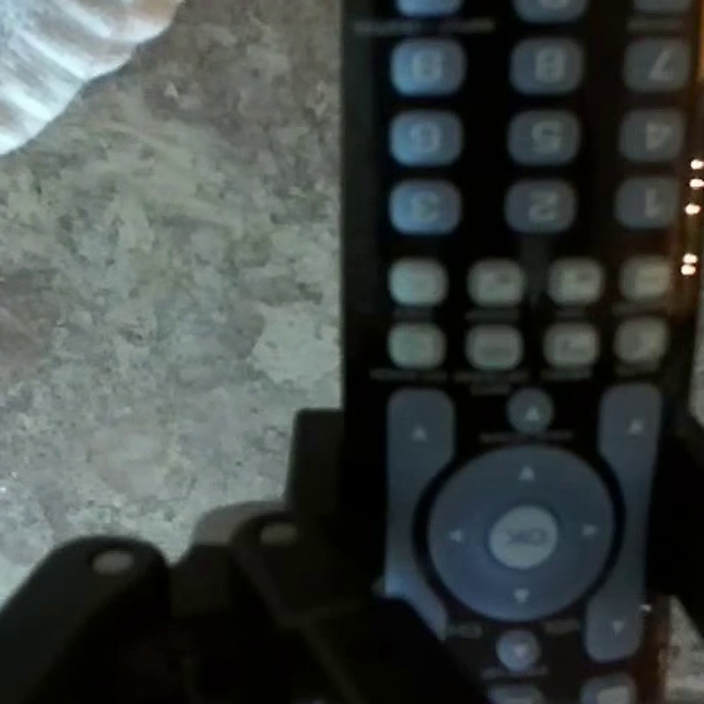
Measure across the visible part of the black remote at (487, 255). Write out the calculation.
Real span: about 4.7 cm
Endpoints: (343, 255), (700, 255)
Span in pixels = 700 - 343 = 357 px
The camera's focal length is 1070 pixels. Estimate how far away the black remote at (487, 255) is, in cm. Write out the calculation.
Depth = focal length * real span / span in pixels = 1070 * 4.7 / 357 = 14.1 cm
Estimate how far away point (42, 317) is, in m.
0.270
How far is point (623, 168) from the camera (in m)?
0.138
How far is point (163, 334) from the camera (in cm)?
26.6
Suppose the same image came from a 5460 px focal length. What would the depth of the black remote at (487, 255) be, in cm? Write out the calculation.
Depth = focal length * real span / span in pixels = 5460 * 4.7 / 357 = 71.9 cm
